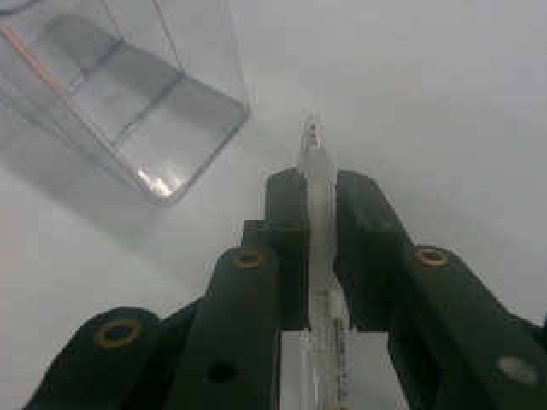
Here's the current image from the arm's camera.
nearest to cam (pixel column 108, row 255|pixel column 195, row 108) ... pixel column 108, row 255
pixel column 392, row 291 distance from lens (centimetres) ... 7.8
foreground pick, pixel column 152, row 93 vs pixel column 154, row 212 ... pixel column 154, row 212
distance from camera to pixel column 472, row 163 (centimetres) ... 14.8
pixel column 423, row 144 depth value (centimetres) ... 15.3
pixel column 152, row 93 distance from pixel column 195, row 108 (centimetres) ... 2.3
